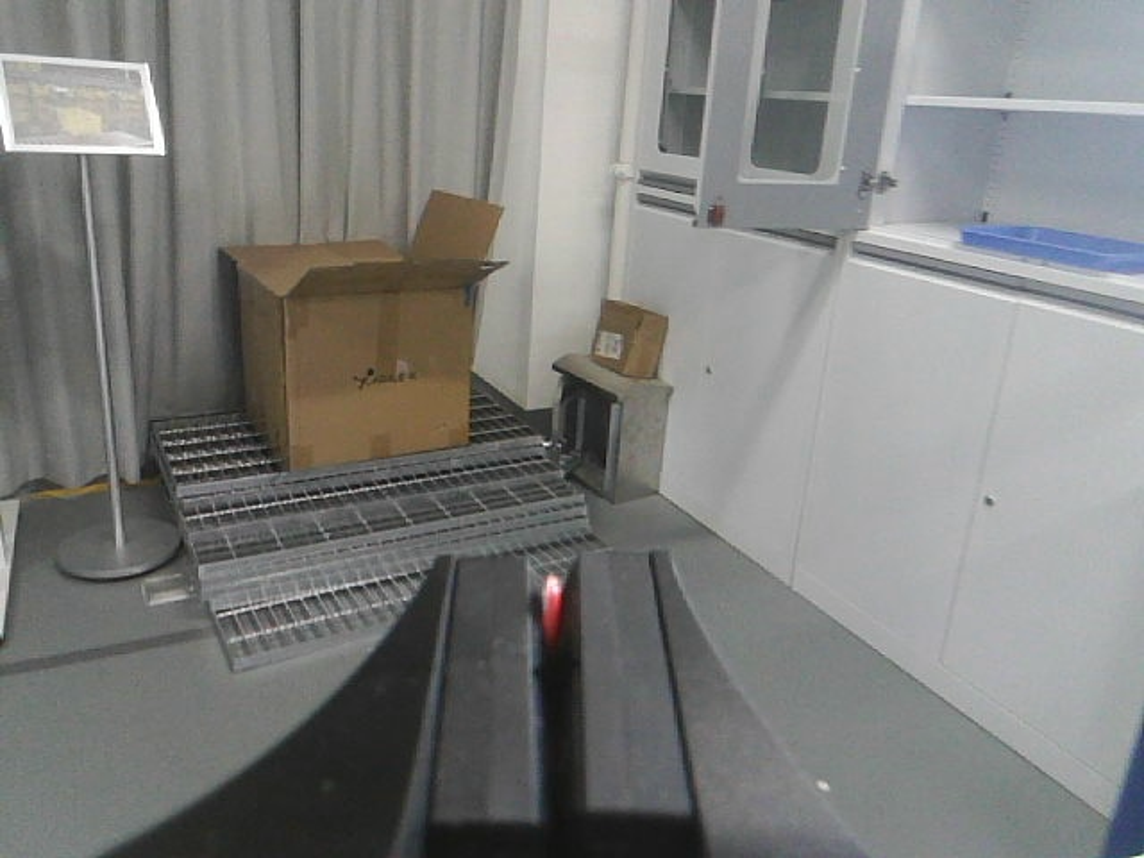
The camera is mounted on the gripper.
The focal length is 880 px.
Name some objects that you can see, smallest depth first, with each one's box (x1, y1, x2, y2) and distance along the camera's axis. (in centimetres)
blue plastic tray: [962, 225, 1144, 273], 159.2 cm
white cabinet: [942, 304, 1144, 785], 161.7 cm
white cabinet: [794, 261, 1015, 665], 182.0 cm
metal grating step: [213, 531, 602, 670], 187.3 cm
white cabinet: [638, 0, 1144, 247], 192.7 cm
metal grating step: [198, 477, 583, 599], 200.2 cm
metal grating step: [182, 440, 576, 574], 208.9 cm
large cardboard box: [225, 191, 504, 468], 211.5 cm
metal sign stand: [55, 154, 181, 581], 212.2 cm
metal grating step: [152, 413, 281, 506], 228.4 cm
metal grating step: [202, 495, 592, 606], 229.4 cm
gray curtain: [0, 0, 508, 497], 247.9 cm
gray metal stool: [552, 354, 672, 502], 255.2 cm
small cardboard box: [592, 300, 669, 379], 255.6 cm
metal grating step: [470, 390, 536, 443], 256.6 cm

